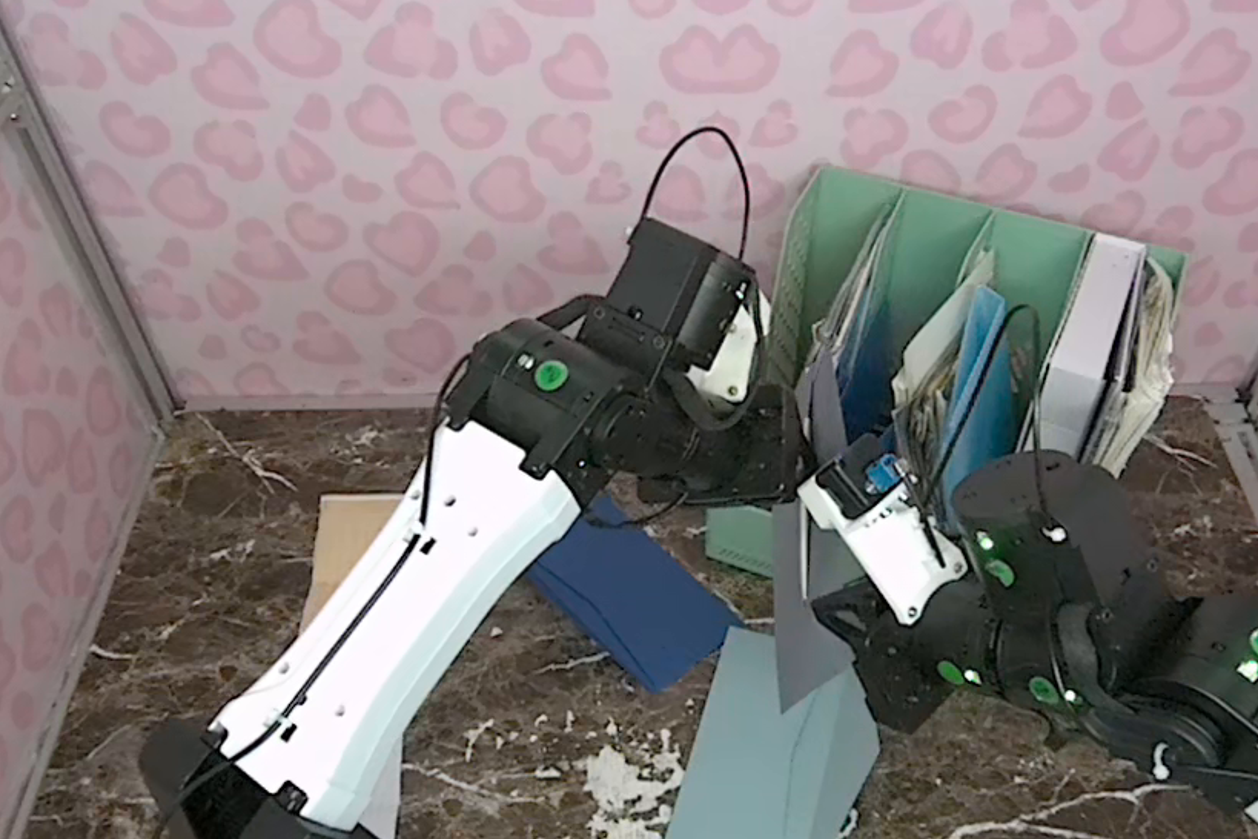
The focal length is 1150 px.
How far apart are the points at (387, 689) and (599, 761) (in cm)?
50.7
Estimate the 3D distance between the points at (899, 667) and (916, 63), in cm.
61.9
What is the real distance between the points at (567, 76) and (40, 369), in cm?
55.4
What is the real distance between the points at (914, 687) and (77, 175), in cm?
89.5
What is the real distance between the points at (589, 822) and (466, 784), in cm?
10.8
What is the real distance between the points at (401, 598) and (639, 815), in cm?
50.1
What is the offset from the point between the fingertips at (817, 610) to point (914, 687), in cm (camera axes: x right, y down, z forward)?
3.8, 3.1, -9.1
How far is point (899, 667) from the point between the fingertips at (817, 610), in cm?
10.4
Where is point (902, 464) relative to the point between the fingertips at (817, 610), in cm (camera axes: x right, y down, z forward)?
2.2, -8.5, -13.2
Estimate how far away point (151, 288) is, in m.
1.161
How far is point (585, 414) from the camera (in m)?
0.508
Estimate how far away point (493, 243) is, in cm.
112.8
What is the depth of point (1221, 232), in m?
1.122
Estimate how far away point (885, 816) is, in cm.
93.6
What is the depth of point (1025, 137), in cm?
104.7
